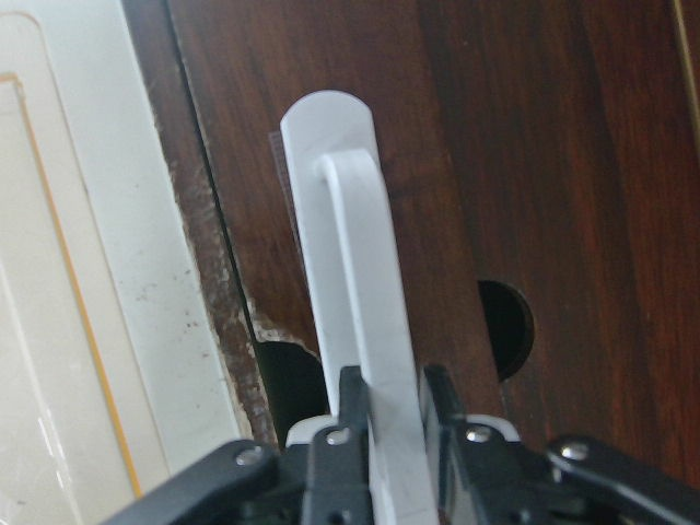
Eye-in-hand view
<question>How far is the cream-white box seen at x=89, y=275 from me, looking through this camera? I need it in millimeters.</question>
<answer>173 millimeters</answer>
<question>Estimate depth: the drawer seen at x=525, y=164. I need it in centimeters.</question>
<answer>18.4 centimeters</answer>
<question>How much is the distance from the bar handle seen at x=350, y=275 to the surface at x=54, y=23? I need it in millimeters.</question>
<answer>130 millimeters</answer>
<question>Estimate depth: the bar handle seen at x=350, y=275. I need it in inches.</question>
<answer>5.6 inches</answer>
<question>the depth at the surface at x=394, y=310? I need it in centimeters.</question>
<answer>14.4 centimeters</answer>
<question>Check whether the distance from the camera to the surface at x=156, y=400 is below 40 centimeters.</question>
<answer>yep</answer>
